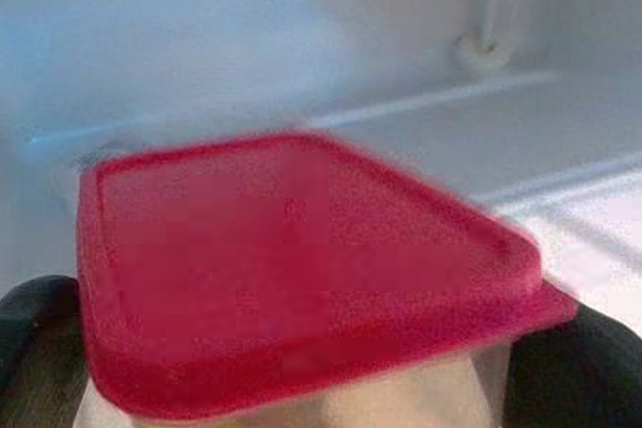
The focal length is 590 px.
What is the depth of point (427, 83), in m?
0.350
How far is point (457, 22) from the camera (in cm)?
34.3
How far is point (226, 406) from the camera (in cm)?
6.6
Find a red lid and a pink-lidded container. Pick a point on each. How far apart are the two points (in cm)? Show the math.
Red lid: pixel (270, 268), depth ≈ 8.7 cm
Pink-lidded container: pixel (304, 315), depth ≈ 7.4 cm
Difference across the image ≈ 0.6 cm
Depth difference = 8.7 - 7.4 = 1.3 cm
Total distance = √(difference across the image² + depth difference²) = √(0.6² + 1.3²) = 1.4 cm
